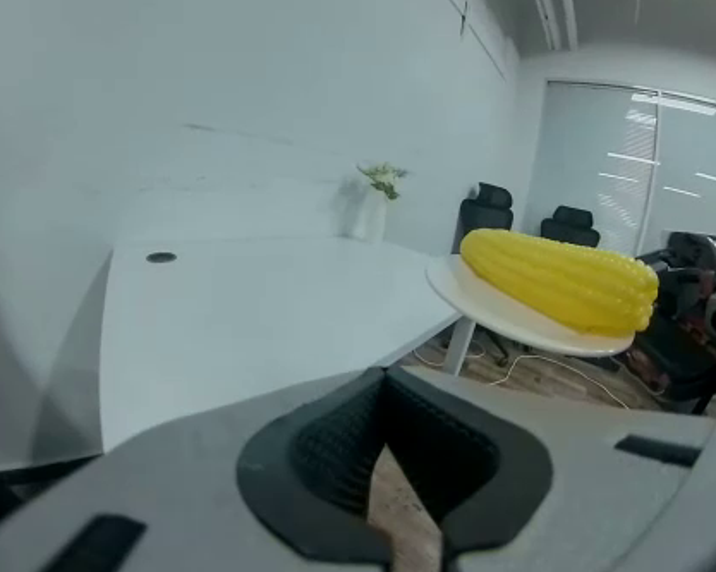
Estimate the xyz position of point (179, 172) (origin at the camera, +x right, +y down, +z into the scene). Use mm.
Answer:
(-489, -288, 588)

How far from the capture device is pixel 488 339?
202.1cm

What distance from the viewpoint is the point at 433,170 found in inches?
54.27

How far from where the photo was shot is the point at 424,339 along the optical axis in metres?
0.448

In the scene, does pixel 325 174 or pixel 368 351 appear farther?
pixel 325 174

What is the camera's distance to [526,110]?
2.011 m

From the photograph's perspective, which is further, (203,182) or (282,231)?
(282,231)

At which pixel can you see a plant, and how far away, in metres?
(375, 196), 0.981 metres

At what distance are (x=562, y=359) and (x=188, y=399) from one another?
8.305 ft

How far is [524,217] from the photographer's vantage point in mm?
2356

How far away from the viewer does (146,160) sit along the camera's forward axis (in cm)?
51.8

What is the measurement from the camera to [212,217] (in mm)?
700

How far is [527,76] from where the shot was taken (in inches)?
73.63

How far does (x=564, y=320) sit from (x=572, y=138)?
117.53 inches

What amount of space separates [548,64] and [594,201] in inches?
61.29

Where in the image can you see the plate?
[515, 318]

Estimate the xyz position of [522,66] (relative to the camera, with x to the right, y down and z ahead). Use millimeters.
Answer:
(1773, -2323, 1859)

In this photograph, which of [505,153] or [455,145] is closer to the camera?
[455,145]

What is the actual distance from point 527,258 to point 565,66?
3.275 metres
